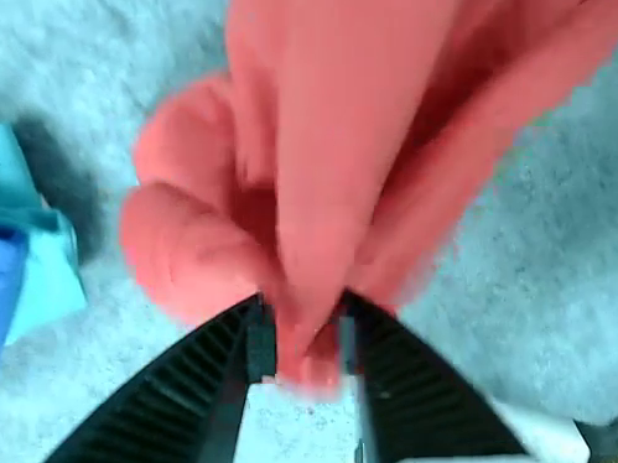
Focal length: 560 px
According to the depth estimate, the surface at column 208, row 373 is 103mm from the camera.
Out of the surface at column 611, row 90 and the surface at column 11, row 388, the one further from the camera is the surface at column 11, row 388.
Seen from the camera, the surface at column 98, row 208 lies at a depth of 200mm.
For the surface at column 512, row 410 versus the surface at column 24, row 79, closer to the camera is the surface at column 24, row 79.
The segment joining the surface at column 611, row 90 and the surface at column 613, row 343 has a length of 119mm.
